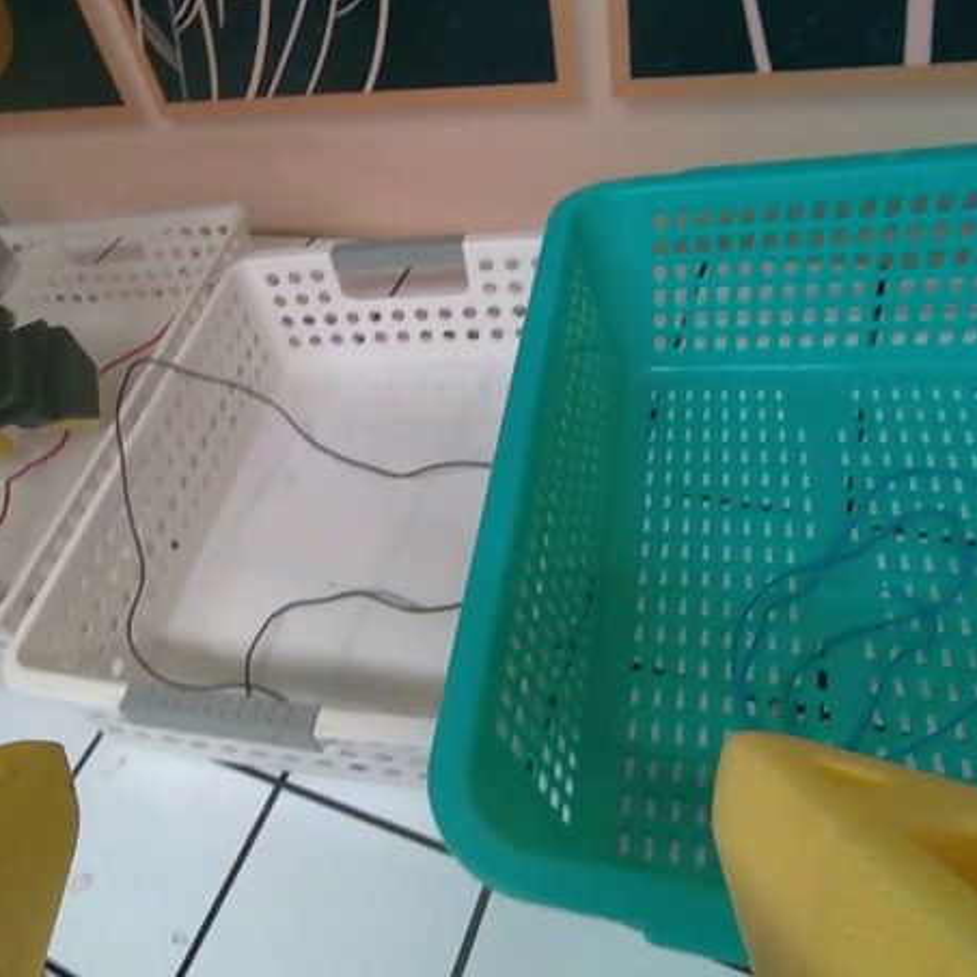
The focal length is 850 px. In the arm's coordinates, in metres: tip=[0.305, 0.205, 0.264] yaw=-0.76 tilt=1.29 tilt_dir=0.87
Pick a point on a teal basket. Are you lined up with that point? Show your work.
Teal basket: at (548, 589)
Where the gripper would land if lowered straight down: below the picture
Gap right in the picture ≈ 0.022 m
Gap up in the picture ≈ 0.161 m
Picture right, in the arm's axes = (cos(yaw), sin(yaw)) = (cos(-0.76), sin(-0.76)) = (0.725, -0.689)
Picture up, in the arm's axes = (-sin(yaw), cos(yaw)) = (0.689, 0.725)
Move = gap right × picture right + gap up × picture up = 0.022 × (0.725, -0.689) + 0.161 × (0.689, 0.725) = (0.127, 0.102) m
Goal = tip + move = (0.305, 0.205) + (0.127, 0.102) = (0.432, 0.307) m
Distance to move = √(0.127² + 0.102²) = 0.163 m
Lined up (within 0.02 m)? 0.163 ≥ 0.02, so no
